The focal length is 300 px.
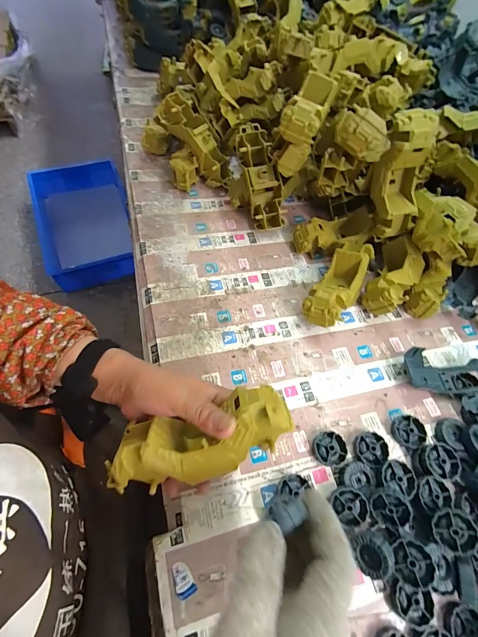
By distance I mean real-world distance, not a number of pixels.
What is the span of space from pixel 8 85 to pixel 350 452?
2.67 meters

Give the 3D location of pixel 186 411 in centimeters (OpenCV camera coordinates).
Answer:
(-4.6, 8.2, 26.0)

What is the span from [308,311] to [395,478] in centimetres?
22.5

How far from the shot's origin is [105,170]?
1556 mm

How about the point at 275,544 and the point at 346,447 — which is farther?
the point at 346,447

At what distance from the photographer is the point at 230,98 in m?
0.57

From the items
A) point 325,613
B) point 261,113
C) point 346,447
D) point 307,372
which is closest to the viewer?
point 325,613

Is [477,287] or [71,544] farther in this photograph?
[477,287]

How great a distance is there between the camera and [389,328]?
18.08 inches

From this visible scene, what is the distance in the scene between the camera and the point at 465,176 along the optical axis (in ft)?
1.57

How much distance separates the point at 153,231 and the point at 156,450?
0.39 meters

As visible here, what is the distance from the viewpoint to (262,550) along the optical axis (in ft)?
0.63

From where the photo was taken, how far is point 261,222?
0.53 m

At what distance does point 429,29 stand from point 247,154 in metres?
0.66

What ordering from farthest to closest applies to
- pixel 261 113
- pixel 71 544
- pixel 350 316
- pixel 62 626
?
1. pixel 261 113
2. pixel 350 316
3. pixel 71 544
4. pixel 62 626

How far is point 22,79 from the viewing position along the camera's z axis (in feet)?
6.18

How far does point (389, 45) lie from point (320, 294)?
1.589ft

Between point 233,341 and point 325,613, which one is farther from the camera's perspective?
point 233,341

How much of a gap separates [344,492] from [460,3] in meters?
2.41

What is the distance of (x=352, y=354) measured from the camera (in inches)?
17.02

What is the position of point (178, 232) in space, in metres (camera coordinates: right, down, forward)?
(-0.108, -0.153, 0.524)

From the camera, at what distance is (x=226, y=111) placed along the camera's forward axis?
543mm

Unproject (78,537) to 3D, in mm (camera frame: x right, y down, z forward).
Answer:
(-152, 207, 279)
